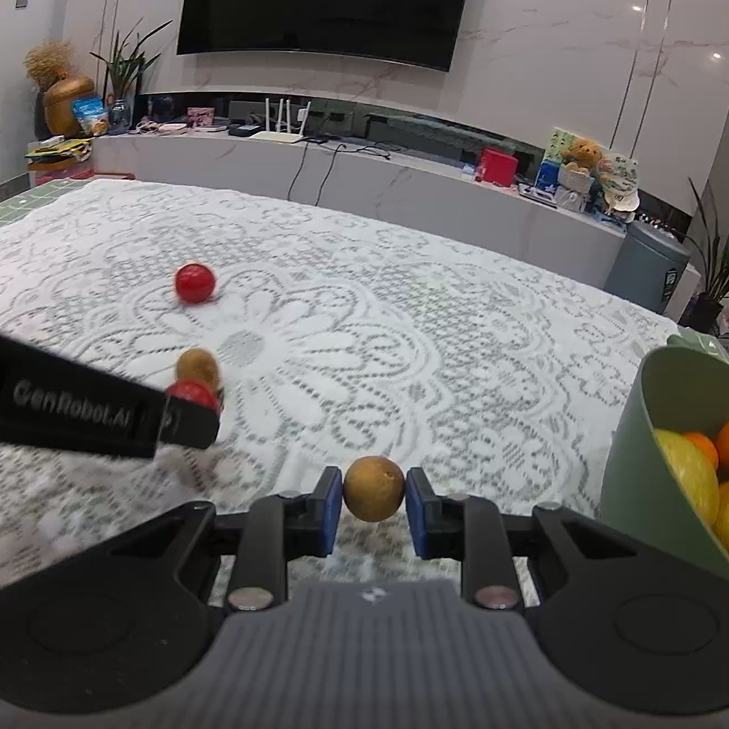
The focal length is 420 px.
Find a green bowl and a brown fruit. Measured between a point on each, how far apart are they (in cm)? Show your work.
Green bowl: pixel (682, 388), depth: about 21.3 cm
Brown fruit: pixel (373, 481), depth: about 14.6 cm
Offset in the image plane: about 19.6 cm
Depth offset = 21.3 - 14.6 = 6.7 cm
Distance = sqrt(offset in the image plane^2 + depth offset^2) = sqrt(19.6^2 + 6.7^2) = 20.7 cm
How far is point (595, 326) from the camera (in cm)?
38.9
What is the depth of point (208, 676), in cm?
3.6
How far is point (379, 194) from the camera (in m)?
1.45
